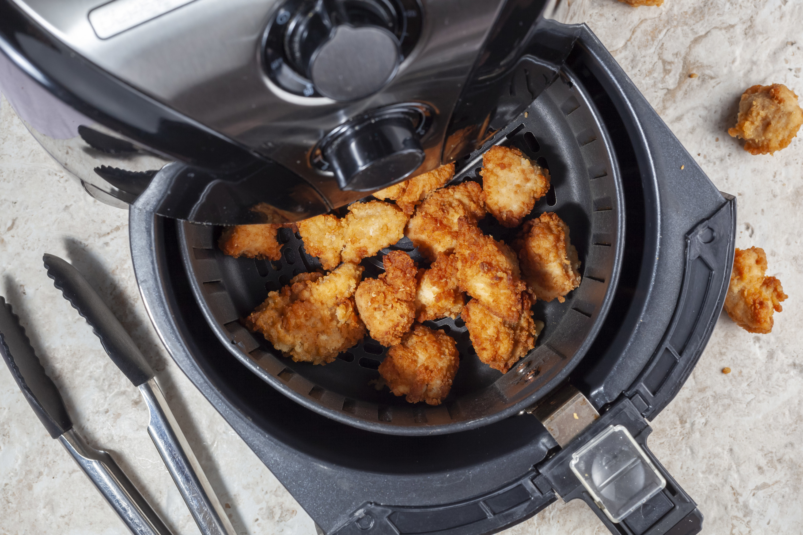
1. does the camera sit more than 50 cm from the clear plastic panel
No.
2. Depth of the point at (510, 285) from the viewer?
The camera is 33.4 cm from the point at (510, 285).
3. farther from camera: the point at (233, 123) or the pile of fried chicken?
I think the pile of fried chicken.
4. I want to know how far the fried chicken nugget at (312, 315) is from the clear plastic panel at (617, 472).
It's about 16.6 cm.
5. Is the point at (79, 4) nearer the camera than the point at (390, 224), or is it the reverse?
Pretty sure it's the point at (79, 4).
